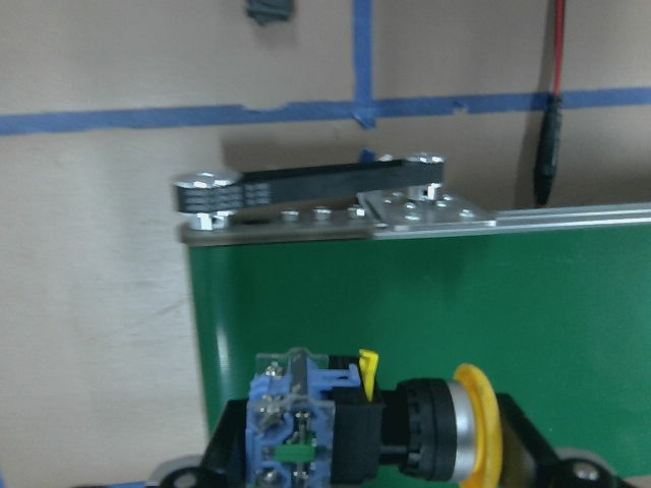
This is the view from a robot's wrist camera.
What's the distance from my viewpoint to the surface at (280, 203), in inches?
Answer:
Approx. 7.9 inches.
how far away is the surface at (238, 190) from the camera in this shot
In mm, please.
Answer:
Approx. 190 millimetres.
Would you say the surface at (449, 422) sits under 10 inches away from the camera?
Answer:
Yep.
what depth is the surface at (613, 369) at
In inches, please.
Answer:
Approx. 9.1 inches.
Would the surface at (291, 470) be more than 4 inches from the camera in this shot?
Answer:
Yep.
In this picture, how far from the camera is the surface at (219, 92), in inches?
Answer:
Approx. 9.4 inches.
